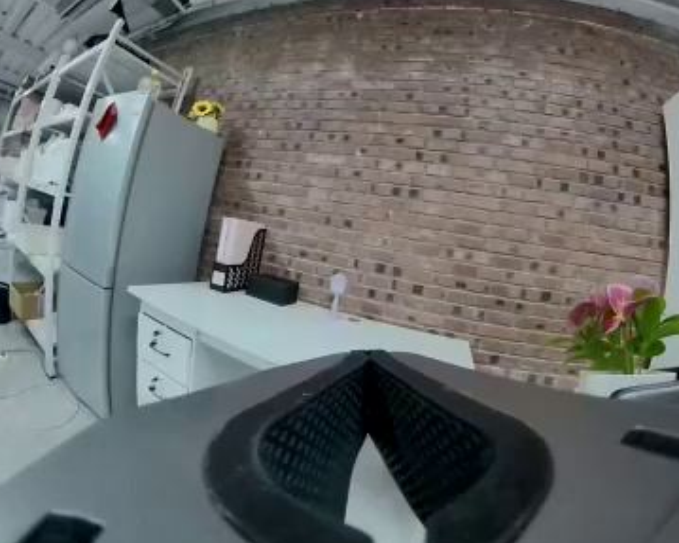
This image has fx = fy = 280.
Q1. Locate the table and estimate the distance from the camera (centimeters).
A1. (305, 330), 105 centimetres

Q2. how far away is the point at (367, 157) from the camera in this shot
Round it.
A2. approx. 127 centimetres

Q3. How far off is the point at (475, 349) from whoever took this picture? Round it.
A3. approx. 116 centimetres

